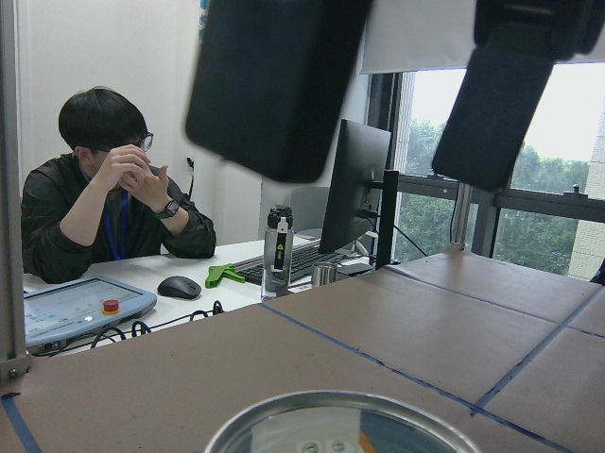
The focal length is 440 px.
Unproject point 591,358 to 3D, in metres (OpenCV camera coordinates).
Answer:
(0.449, 0.202, 0.682)

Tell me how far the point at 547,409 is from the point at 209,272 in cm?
89.6

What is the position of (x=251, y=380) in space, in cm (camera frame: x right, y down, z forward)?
(-6.2, 18.6, 53.8)

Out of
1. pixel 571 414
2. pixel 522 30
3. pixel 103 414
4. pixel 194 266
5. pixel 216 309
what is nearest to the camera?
pixel 522 30

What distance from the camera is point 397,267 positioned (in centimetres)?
111.0

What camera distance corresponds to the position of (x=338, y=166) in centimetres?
100.7

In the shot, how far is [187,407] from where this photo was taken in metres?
0.48

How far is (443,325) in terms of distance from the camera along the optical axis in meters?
0.77

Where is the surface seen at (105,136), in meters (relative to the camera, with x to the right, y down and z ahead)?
(-0.492, -0.231, 1.095)

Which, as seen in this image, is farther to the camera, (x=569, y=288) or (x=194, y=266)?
(x=194, y=266)

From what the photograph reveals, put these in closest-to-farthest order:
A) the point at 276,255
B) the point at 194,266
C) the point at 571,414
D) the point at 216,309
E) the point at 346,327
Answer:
the point at 571,414 → the point at 346,327 → the point at 216,309 → the point at 276,255 → the point at 194,266

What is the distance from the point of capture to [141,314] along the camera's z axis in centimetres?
92.7

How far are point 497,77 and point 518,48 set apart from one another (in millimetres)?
11

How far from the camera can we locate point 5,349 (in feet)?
1.58

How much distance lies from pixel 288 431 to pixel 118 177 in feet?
2.70

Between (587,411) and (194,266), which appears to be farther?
(194,266)

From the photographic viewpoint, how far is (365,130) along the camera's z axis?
1.15 meters

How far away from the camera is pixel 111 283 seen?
3.375ft

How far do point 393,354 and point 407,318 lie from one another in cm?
15.2

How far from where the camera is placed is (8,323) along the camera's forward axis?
481 mm

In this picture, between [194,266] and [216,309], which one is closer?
[216,309]

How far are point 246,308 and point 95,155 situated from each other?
64.6cm

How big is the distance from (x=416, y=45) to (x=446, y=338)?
91.66 inches
